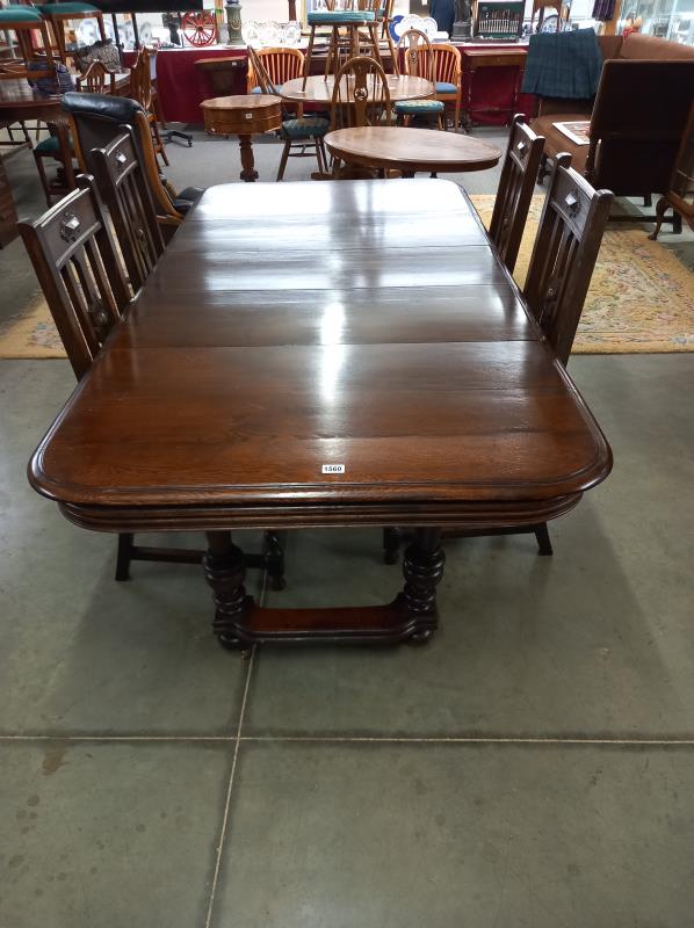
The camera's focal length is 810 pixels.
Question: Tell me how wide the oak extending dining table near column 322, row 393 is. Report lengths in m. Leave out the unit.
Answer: 1.12

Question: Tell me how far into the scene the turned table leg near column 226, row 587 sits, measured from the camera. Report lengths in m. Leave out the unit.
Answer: 2.00

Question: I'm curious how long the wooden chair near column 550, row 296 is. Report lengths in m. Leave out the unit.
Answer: 0.94

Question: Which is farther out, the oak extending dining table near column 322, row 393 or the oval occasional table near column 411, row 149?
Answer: oval occasional table

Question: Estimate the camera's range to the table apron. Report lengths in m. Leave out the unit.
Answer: 1.50

